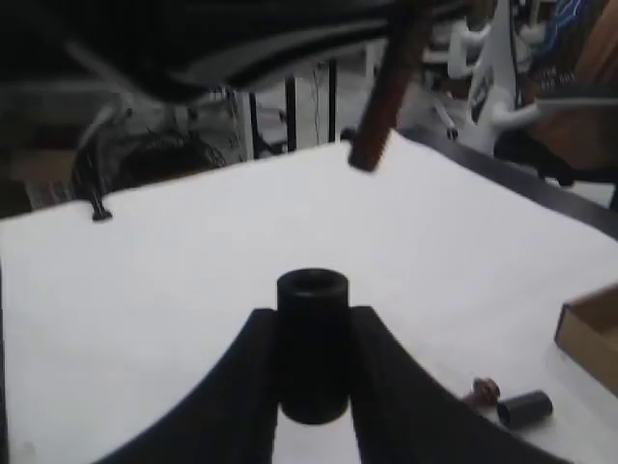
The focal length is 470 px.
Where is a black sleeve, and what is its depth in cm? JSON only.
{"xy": [312, 339], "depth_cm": 10.4}
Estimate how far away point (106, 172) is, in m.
1.980
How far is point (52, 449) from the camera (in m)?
0.313
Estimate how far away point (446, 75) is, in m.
2.696
